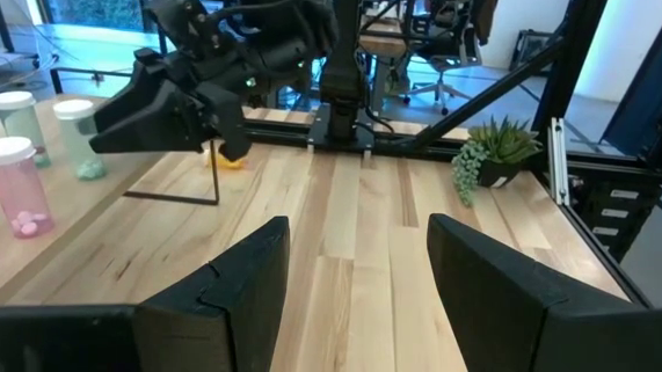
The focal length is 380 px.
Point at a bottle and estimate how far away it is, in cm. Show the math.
Position in the image: (14, 103)
Endpoints: (8, 93), (45, 166)
Size in the image = sqrt((45 - 8)^2 + (166 - 93)^2) = 82 px
True size: about 6.5 cm
Distance = focal length * true size / size in the image = 380 * 6.5 / 82 = 30.1 cm
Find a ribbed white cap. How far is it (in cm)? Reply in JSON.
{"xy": [4, 151], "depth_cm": 22.6}
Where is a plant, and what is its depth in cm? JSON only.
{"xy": [501, 144], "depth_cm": 59.4}
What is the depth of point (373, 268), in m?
0.453
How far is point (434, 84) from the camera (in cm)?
347.0
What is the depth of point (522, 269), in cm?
7.1
